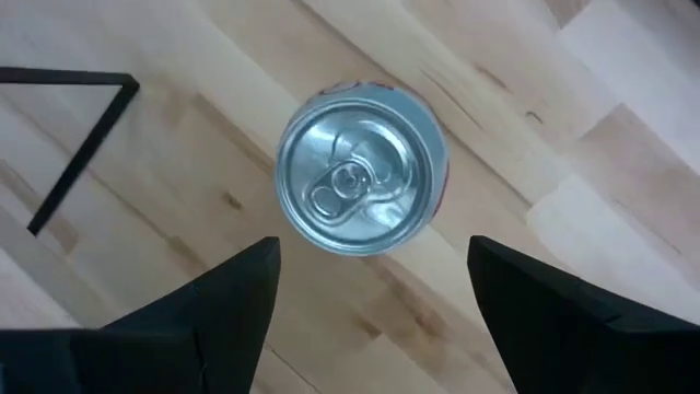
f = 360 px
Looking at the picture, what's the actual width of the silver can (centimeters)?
5.9 cm

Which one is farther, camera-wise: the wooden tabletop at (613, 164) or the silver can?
the wooden tabletop

